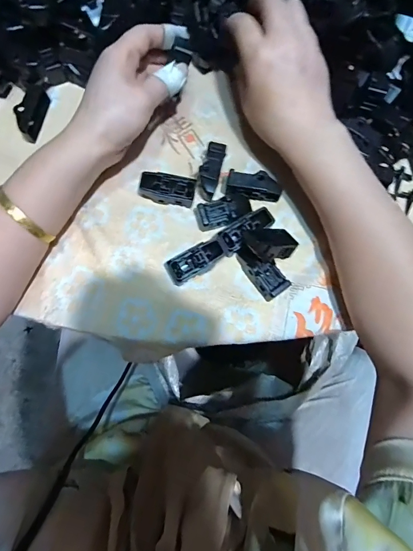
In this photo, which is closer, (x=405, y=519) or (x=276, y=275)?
(x=405, y=519)

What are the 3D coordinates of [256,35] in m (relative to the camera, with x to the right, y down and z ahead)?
(0.039, -0.186, 0.270)

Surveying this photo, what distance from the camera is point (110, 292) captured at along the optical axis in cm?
30.0

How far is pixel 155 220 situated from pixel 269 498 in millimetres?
251

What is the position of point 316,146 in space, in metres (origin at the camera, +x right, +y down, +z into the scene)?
(0.086, -0.102, 0.279)

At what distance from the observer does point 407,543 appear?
0.675 feet

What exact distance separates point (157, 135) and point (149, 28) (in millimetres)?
88

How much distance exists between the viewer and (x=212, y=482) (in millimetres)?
289

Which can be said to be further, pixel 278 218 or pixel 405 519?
pixel 278 218

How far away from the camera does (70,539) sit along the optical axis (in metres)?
0.24

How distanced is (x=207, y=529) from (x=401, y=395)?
0.17 meters

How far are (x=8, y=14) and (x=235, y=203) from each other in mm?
253

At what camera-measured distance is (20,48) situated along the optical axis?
12.00 inches

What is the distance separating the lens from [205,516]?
10.42 inches

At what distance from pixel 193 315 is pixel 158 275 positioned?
0.05 meters

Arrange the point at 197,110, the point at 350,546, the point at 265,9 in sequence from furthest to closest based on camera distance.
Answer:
the point at 197,110 → the point at 265,9 → the point at 350,546

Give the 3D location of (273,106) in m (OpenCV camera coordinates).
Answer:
(0.053, -0.133, 0.275)

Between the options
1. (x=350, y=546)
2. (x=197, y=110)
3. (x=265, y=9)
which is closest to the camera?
(x=350, y=546)

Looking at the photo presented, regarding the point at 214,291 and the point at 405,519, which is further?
the point at 214,291

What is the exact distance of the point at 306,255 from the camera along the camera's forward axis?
0.32 m

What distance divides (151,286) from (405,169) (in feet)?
0.85

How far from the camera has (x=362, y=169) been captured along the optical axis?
0.904ft

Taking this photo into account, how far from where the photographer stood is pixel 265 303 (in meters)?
0.31
